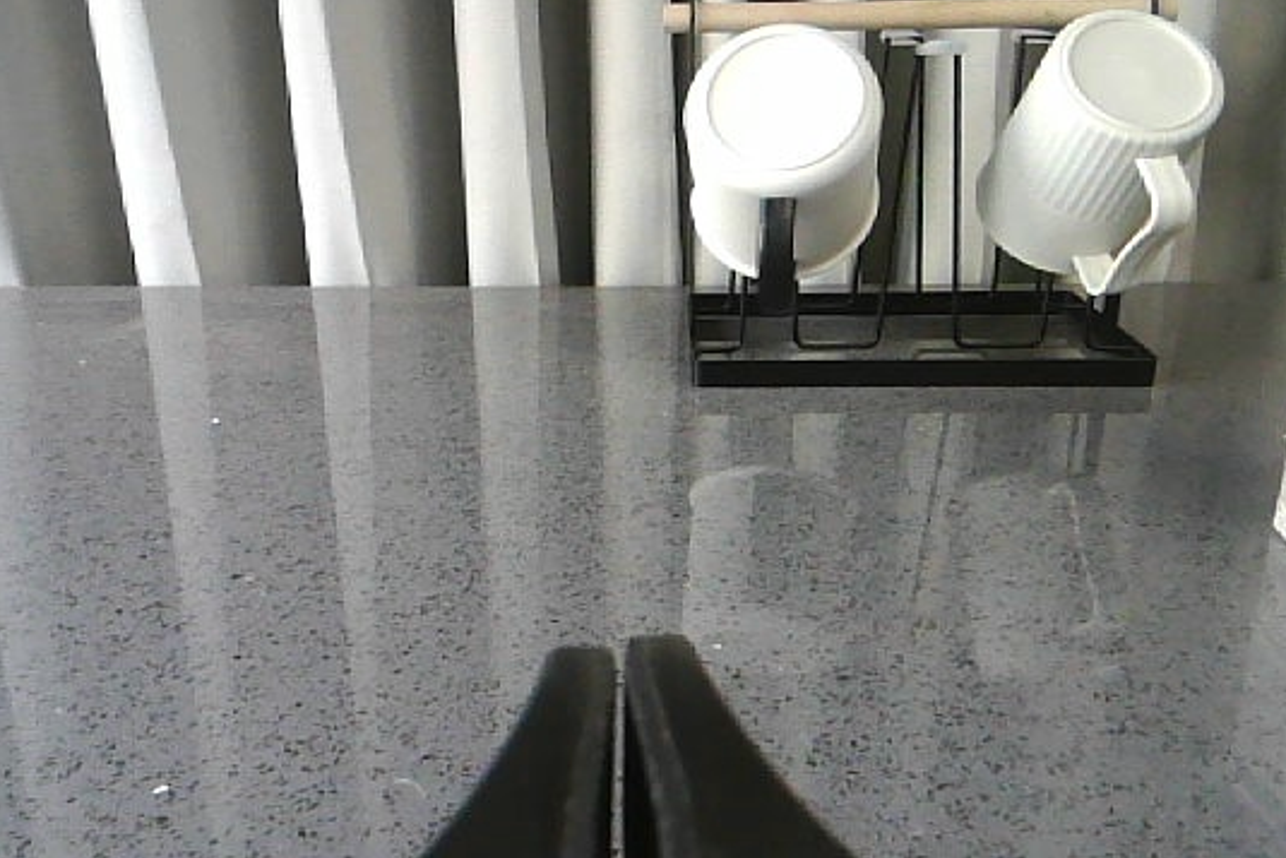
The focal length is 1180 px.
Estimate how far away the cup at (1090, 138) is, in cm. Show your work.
Actual span ≈ 8.6 cm
Edge pixels: (1020, 102), (1193, 192)
Span in pixels = √((1193 − 1020)² + (192 − 102)²) = 195 px
Depth = focal length × actual span ÷ span in pixels = 1180 × 8.6 ÷ 195 = 52.0 cm
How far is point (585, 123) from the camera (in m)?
0.757
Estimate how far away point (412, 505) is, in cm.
46.3
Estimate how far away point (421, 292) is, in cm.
77.2
